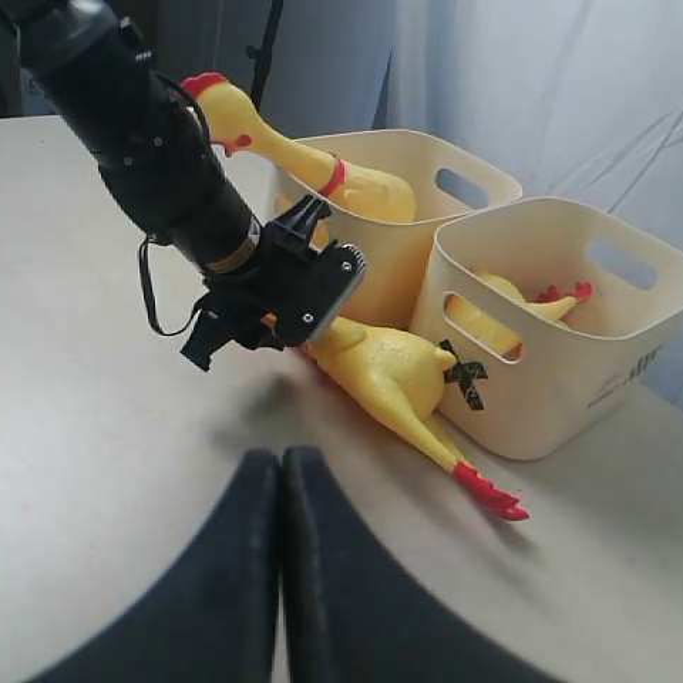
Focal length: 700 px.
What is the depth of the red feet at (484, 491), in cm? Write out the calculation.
True size ≈ 6.3 cm
Edge pixels: (454, 471), (525, 518)
Apparent size = sqrt((525 - 454)^2 + (518 - 471)^2) = 85 px
Distance = focal length * true size / apparent size = 700 * 6.3 / 85 = 51.9 cm
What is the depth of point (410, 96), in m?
1.19
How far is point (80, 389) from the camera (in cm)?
56.8
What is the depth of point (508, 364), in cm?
54.1
